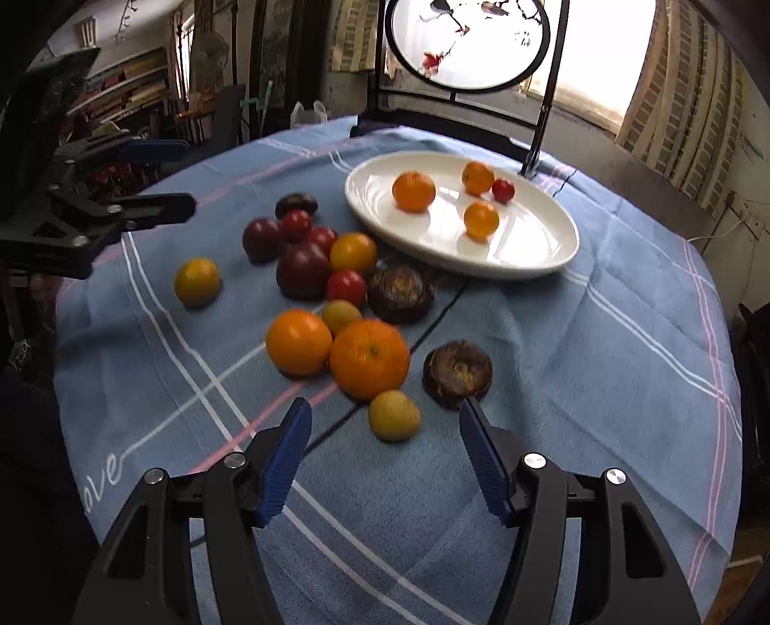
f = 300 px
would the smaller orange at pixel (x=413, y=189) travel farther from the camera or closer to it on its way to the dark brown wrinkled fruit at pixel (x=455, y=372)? Closer
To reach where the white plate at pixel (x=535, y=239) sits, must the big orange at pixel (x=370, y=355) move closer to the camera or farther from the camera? Farther
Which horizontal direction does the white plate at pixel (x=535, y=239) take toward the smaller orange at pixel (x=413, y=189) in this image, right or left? Left
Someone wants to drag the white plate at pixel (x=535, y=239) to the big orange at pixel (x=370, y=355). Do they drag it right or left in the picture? Left
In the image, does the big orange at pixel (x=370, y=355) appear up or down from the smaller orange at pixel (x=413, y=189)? Down
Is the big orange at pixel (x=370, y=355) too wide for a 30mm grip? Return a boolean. True
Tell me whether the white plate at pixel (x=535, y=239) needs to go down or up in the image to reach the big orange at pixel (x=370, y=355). Down
